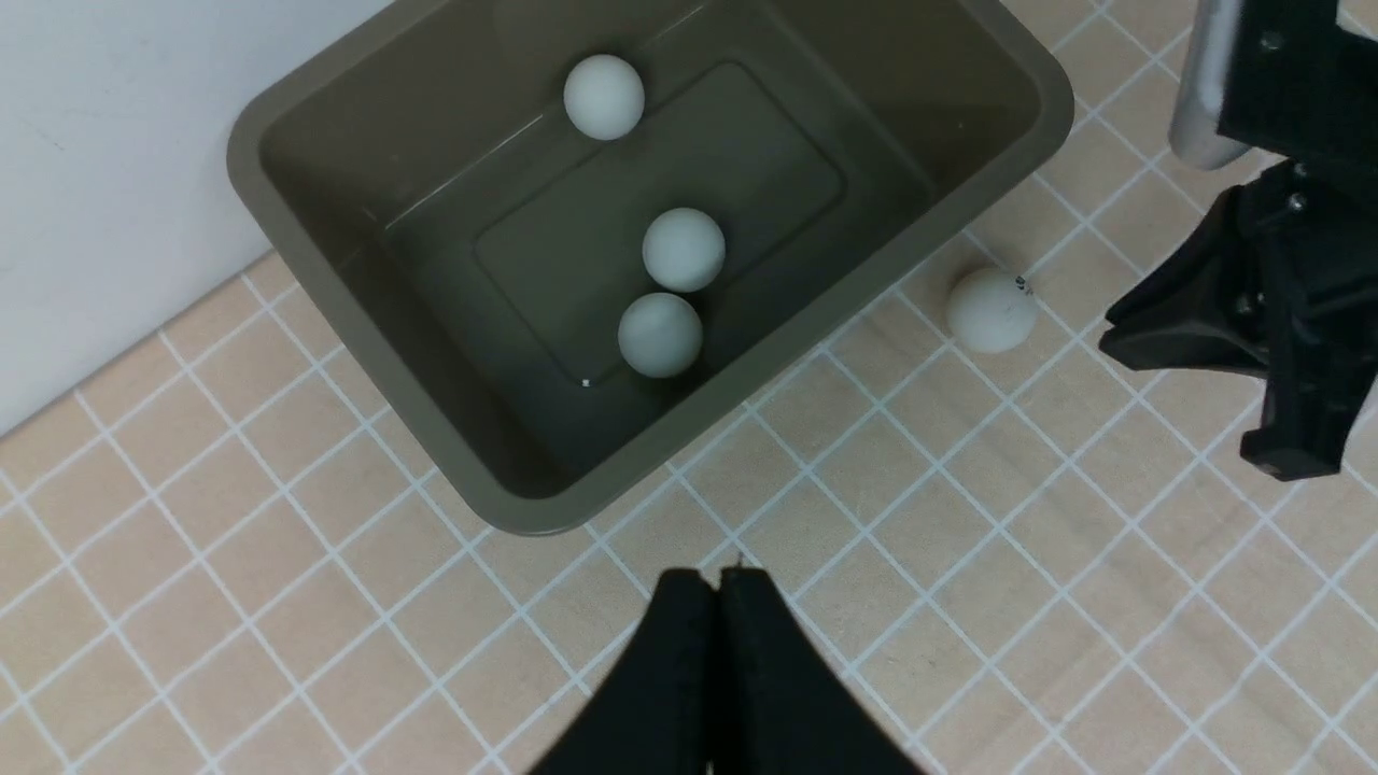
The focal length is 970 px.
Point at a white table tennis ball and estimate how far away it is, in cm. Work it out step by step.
Position in the image: (605, 93)
Edge pixels: (604, 55), (604, 140)
Apparent span = 140 - 55 = 85 px
Real span ≈ 3.9 cm
Depth = focal length · real span / apparent span = 970 · 3.9 / 85 = 44.5 cm
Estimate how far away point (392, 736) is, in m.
0.43
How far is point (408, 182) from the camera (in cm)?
46.6
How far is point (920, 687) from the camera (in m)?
0.43
